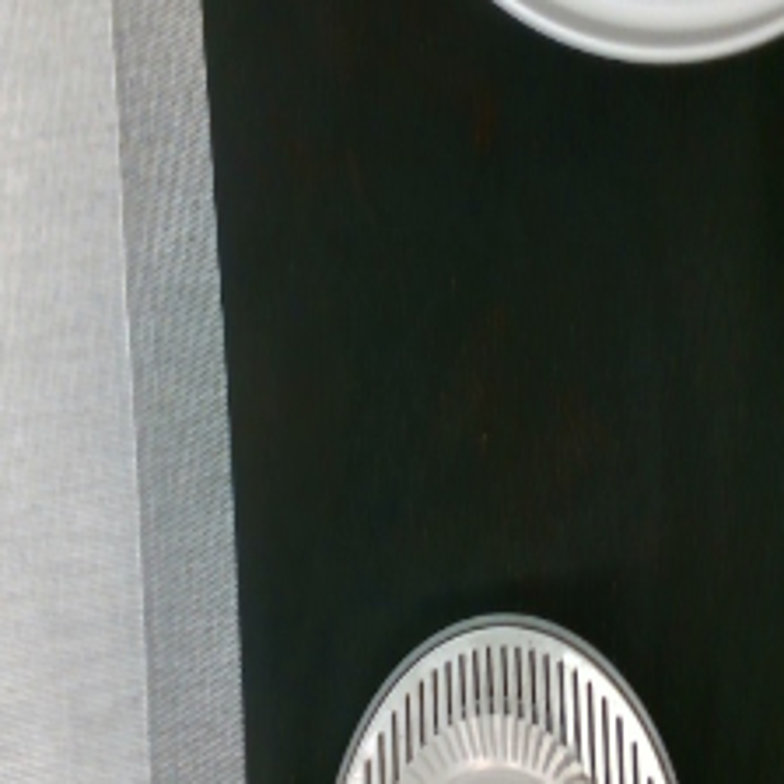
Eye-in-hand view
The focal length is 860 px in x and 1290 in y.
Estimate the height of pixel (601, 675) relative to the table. 0.024 meters
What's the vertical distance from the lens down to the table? 0.382 meters
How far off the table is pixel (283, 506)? 0.000 meters
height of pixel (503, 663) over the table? 0.020 meters
